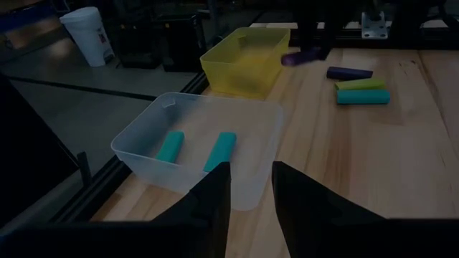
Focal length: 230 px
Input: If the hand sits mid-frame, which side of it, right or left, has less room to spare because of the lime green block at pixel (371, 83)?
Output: right
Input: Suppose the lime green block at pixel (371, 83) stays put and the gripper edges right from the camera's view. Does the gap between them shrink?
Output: yes
